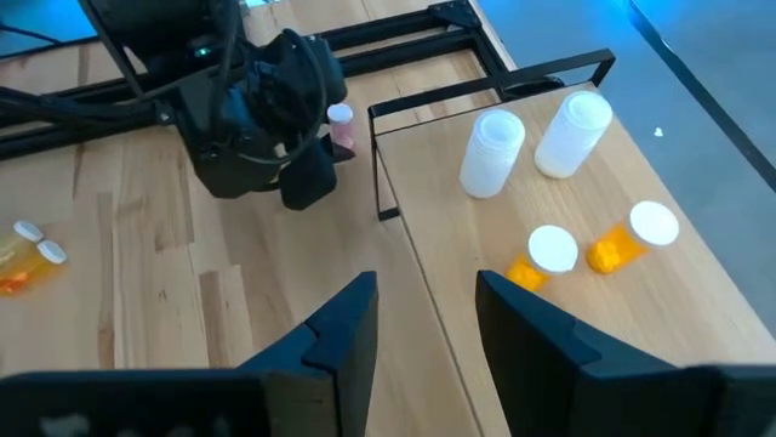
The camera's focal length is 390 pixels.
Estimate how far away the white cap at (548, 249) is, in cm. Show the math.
True span ≈ 2.7 cm
Opposite edges: (528, 249), (577, 249)
Span in the image = 577 - 528 = 49 px
Distance = focal length * true span / span in the image = 390 * 2.7 / 49 = 21.5 cm
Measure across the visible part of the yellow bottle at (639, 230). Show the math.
True span ≈ 5.9 cm
Opposite edges: (587, 257), (673, 213)
Span in the image = sqrt((673 - 587)^2 + (257 - 213)^2) = 97 px
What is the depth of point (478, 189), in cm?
28.1
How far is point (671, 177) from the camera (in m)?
1.464
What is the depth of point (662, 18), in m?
1.821
